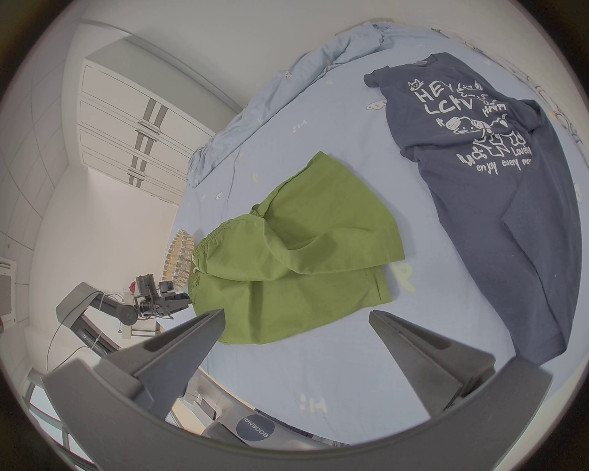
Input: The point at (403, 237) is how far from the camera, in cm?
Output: approx. 18.0 centimeters
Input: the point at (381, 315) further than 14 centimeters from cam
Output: nope
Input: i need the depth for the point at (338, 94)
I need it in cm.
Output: approx. 35.6 centimeters
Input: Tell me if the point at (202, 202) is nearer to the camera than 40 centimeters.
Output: nope
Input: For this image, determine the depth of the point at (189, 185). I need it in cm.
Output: approx. 117.7 centimeters
